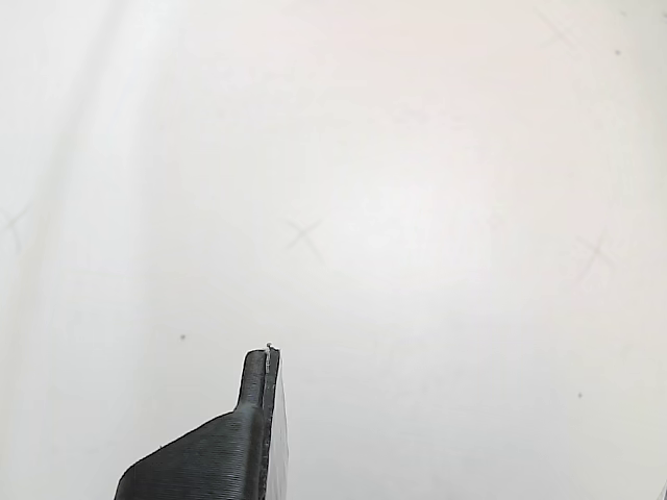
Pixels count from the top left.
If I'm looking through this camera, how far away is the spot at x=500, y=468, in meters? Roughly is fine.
0.22 meters.
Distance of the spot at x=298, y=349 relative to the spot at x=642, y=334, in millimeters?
126 millimeters.
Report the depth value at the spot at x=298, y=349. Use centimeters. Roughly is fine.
23 centimeters.
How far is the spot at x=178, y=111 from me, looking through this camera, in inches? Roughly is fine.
10 inches.
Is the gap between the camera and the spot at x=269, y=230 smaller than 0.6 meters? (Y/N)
Y.
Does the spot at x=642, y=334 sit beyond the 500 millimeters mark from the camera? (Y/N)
N.
